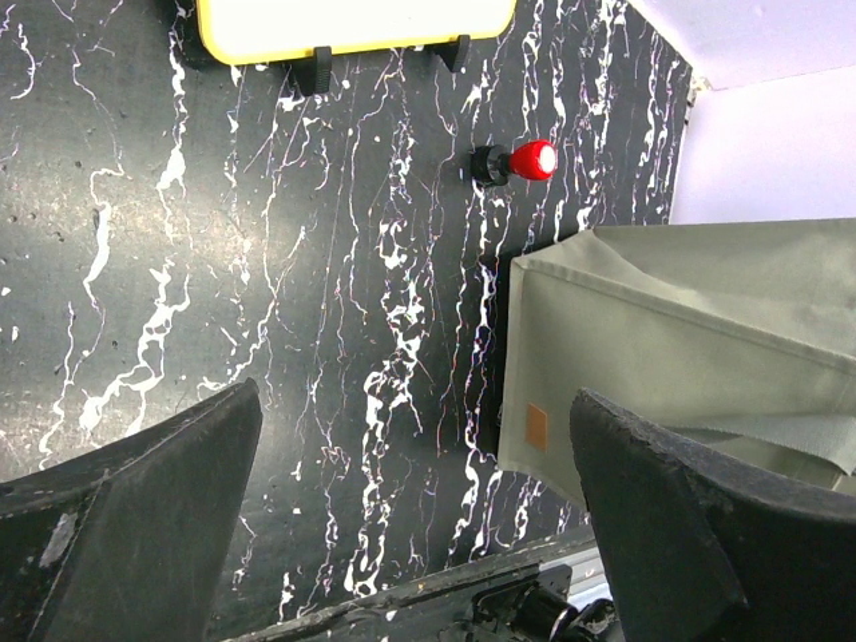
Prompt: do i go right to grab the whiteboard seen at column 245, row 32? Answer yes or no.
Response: no

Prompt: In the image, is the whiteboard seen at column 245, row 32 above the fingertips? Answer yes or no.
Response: yes

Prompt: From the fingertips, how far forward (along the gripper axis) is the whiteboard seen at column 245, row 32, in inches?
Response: approximately 10.2 in

